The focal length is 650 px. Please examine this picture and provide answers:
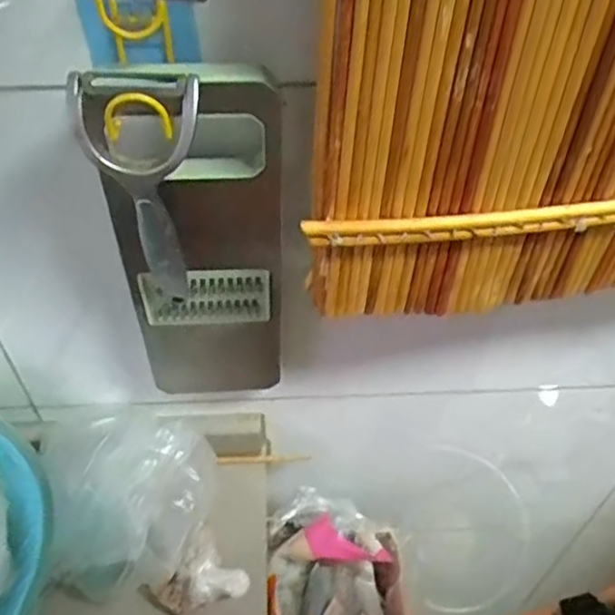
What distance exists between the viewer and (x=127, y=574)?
18.46 inches

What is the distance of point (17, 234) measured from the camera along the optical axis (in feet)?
1.40

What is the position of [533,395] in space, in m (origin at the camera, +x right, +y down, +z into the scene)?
(0.211, 0.082, 0.606)

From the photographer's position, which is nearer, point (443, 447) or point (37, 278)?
point (37, 278)

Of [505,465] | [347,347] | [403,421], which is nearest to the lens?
[347,347]

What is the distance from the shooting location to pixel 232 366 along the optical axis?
0.51 m

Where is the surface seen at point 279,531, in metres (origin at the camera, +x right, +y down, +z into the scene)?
(-0.027, 0.217, 0.628)

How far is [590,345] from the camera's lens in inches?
21.30

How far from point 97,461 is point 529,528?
59.1cm

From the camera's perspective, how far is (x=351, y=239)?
0.33 m

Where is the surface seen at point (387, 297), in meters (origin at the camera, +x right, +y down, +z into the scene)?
(0.047, -0.006, 0.380)

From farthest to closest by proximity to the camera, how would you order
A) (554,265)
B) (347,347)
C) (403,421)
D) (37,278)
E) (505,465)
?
(505,465) → (403,421) → (347,347) → (37,278) → (554,265)

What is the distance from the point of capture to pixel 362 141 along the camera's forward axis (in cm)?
30.7

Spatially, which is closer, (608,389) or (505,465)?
(608,389)

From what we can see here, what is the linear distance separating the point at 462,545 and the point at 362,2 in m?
1.04

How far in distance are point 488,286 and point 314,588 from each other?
1.233 ft

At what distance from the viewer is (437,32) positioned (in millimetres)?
271

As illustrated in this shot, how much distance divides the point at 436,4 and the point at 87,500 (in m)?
0.39

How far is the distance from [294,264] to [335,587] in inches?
14.08

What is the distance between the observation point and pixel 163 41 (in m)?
0.33

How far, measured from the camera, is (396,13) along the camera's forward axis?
10.49 inches

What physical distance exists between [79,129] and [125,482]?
283 millimetres
